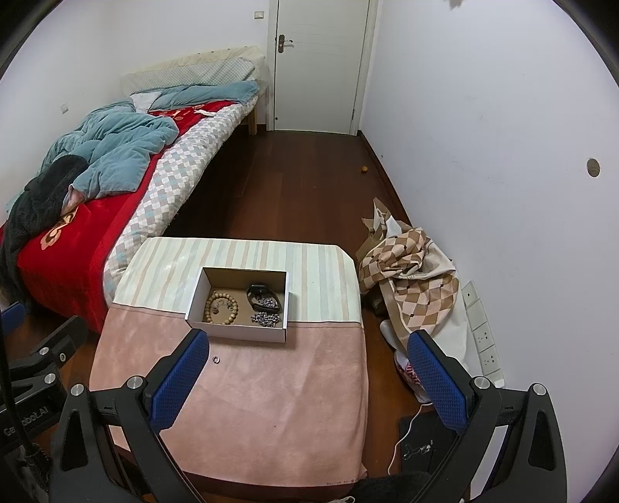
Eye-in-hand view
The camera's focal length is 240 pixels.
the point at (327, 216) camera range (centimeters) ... 138.6
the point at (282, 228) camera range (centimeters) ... 129.0
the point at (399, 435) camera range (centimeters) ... 63.1
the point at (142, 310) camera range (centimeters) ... 43.7
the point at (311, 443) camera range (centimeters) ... 30.8
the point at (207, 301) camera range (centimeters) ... 46.7
